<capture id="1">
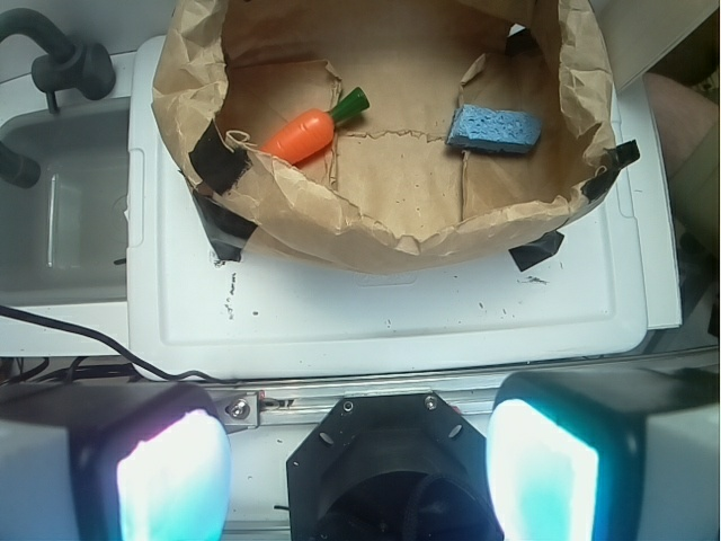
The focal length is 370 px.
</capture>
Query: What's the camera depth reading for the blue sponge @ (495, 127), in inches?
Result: Roughly 10.7 inches
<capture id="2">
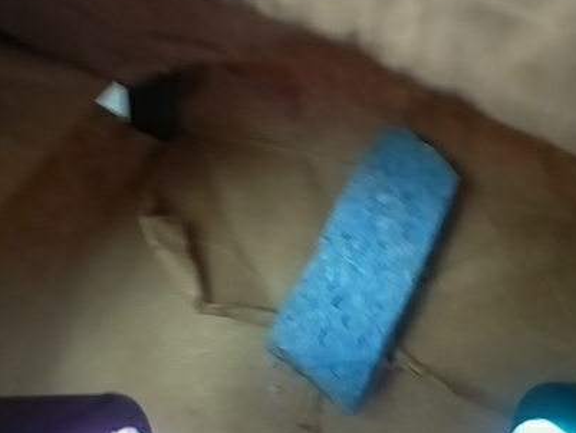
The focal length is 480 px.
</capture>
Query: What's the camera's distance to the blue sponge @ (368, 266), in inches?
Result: Roughly 4.5 inches
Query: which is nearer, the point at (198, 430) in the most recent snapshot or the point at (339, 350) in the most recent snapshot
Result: The point at (339, 350) in the most recent snapshot
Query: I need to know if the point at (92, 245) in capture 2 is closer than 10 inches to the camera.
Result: Yep
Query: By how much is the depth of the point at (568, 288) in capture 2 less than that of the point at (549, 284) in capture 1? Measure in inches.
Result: 6.4 inches
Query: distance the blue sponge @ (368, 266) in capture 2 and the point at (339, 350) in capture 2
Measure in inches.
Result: Roughly 0.8 inches
